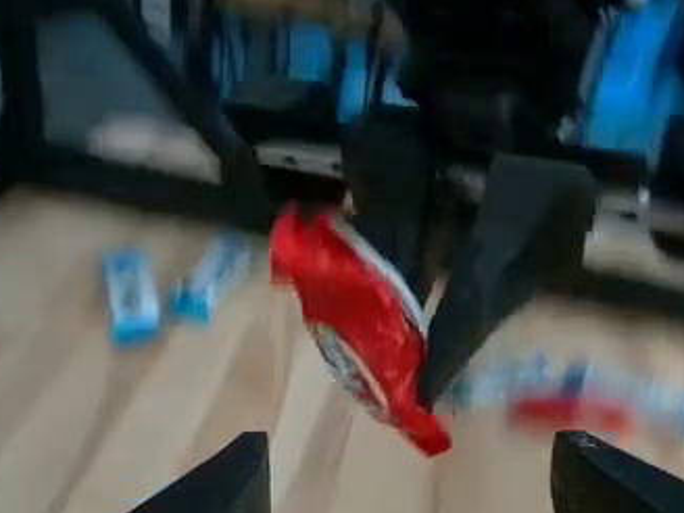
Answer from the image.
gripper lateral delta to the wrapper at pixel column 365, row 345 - 1.0 centimetres to the left
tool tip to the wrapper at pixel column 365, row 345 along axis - 6.7 centimetres
